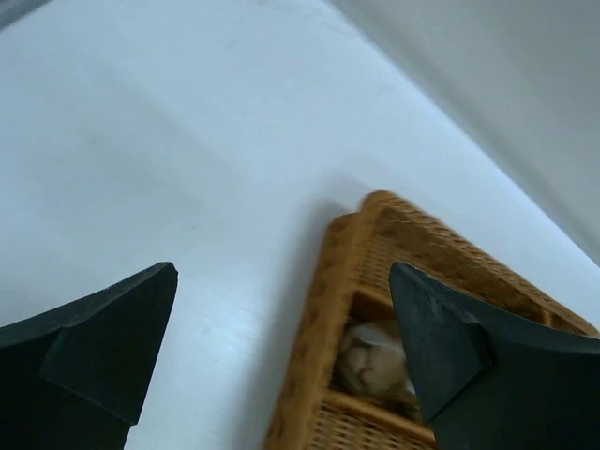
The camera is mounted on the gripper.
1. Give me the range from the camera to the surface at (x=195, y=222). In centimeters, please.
Roughly 31.7 cm from the viewpoint.
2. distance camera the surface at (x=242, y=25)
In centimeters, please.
The surface at (x=242, y=25) sits about 40.7 cm away.
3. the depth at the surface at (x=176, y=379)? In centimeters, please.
It's 27.5 cm away.
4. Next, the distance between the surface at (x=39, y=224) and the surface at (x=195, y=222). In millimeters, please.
~113 mm
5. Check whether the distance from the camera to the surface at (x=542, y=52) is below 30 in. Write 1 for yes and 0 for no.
1
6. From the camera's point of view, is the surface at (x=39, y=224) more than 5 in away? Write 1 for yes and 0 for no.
1
